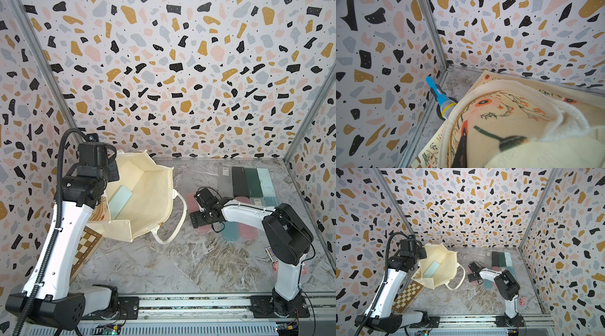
Of the blue microphone seen at <440, 97> and the spot at <580, 84>, the lower depth value goes to the blue microphone seen at <440, 97>.
Straight-line distance, the blue microphone seen at <440, 97> to the spot at <365, 134>: 0.24 m.
Measured point to point, the spot at <578, 82> and the spot at <460, 31> are 0.68 m apart.
